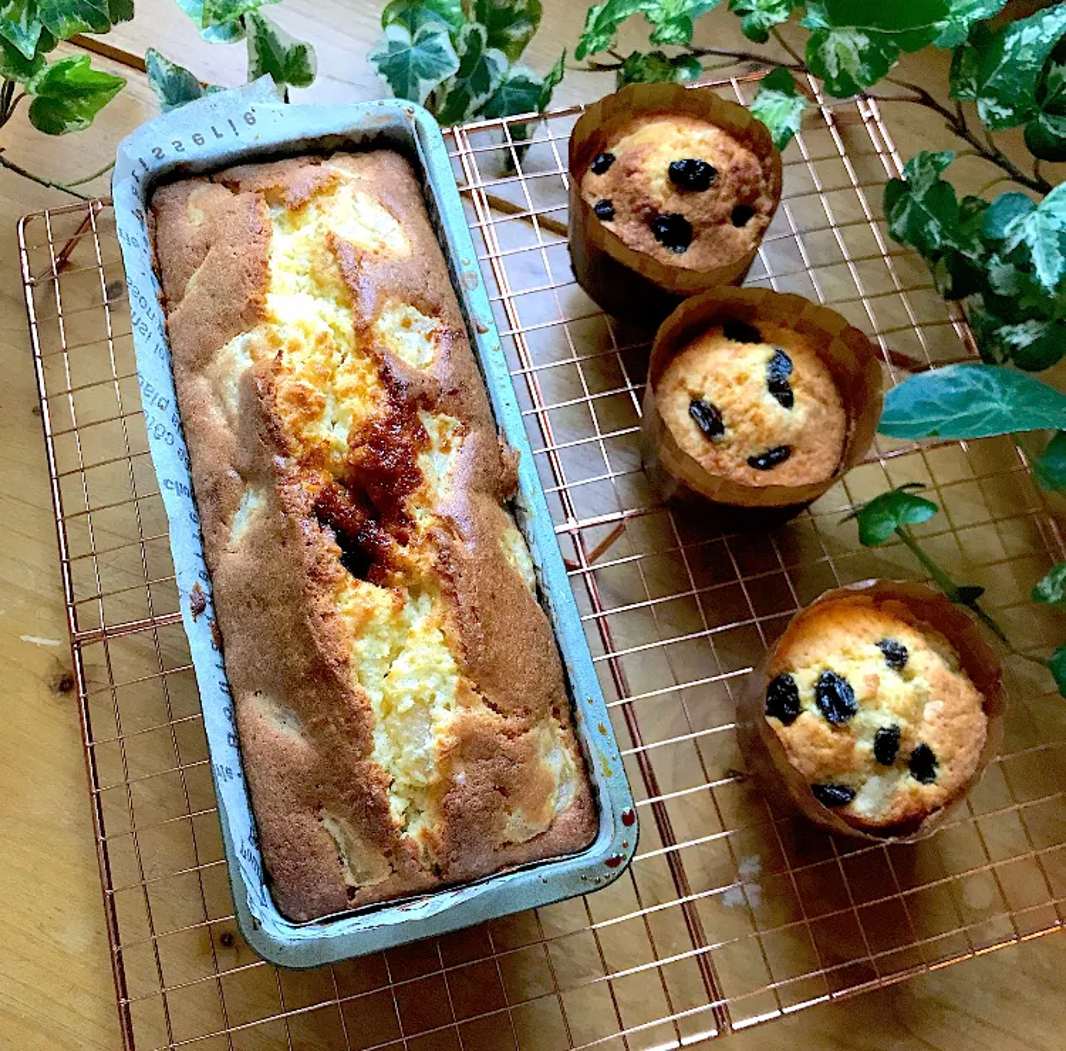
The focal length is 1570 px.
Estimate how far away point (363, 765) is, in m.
0.42
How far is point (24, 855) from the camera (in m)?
0.47
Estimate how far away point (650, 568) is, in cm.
50.2
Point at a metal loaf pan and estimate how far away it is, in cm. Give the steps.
Position in the image: (427, 145)
Edges: (249, 88), (448, 927)
Apparent size = sqrt((448 - 249)**2 + (927 - 88)**2) = 862 px
True size ~ 24.3 cm
Depth = focal length * true size / apparent size = 1570 * 24.3 / 862 = 44.3 cm
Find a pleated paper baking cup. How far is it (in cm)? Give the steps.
Position in the image: (916, 615)
Edges: (765, 794), (972, 620)
Apparent size = sqrt((972 - 765)**2 + (794 - 620)**2) = 270 px
True size ~ 8.0 cm
Depth = focal length * true size / apparent size = 1570 * 8.0 / 270 = 46.5 cm
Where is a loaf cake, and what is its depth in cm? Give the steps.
Position in the image: (363, 536)
Edges: (272, 167), (442, 883)
Apparent size = sqrt((442 - 272)**2 + (883 - 167)**2) = 736 px
True size ~ 20.2 cm
Depth = focal length * true size / apparent size = 1570 * 20.2 / 736 = 43.1 cm
